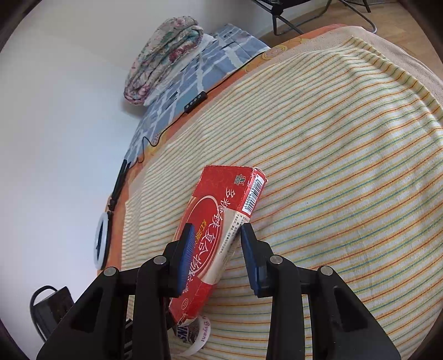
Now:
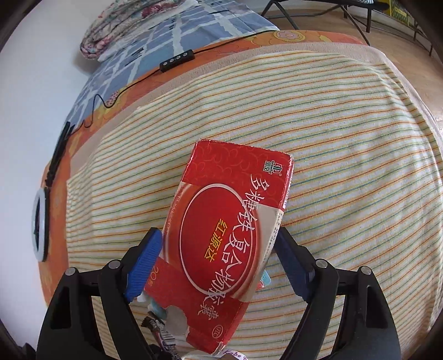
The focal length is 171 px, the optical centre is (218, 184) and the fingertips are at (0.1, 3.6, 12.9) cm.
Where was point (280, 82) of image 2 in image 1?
[251, 102]
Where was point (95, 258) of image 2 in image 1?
[140, 261]
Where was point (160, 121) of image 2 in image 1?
[180, 152]
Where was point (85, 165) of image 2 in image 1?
[137, 190]
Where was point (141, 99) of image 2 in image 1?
[171, 137]
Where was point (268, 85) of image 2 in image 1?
[242, 108]
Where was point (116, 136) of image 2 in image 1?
[156, 166]
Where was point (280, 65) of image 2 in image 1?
[252, 87]
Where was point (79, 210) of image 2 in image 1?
[131, 225]
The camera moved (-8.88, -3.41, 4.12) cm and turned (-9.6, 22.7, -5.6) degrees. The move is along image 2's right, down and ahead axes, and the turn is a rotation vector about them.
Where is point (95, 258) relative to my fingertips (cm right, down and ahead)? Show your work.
Match in image 1: (140, 261)
Lens distortion: too large to triangulate
Estimated depth ≈ 16.3 cm
Right of the camera ≈ -15.8 cm
Down from the camera ≈ 9.7 cm
Offset = (right, down, depth) − fingertips = (-15.8, 9.7, 16.3) − (0.1, 3.6, 12.9) = (-15.9, 6.1, 3.4) cm
Would closing now pinch that exact spot? no
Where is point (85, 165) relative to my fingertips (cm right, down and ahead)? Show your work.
Match in image 1: (137, 190)
Lens distortion: too large to triangulate
Estimated depth ≈ 22.5 cm
Right of the camera ≈ -22.6 cm
Down from the camera ≈ -3.2 cm
Offset = (right, down, depth) − fingertips = (-22.6, -3.2, 22.5) − (0.1, 3.6, 12.9) = (-22.7, -6.8, 9.6) cm
Would closing now pinch that exact spot? no
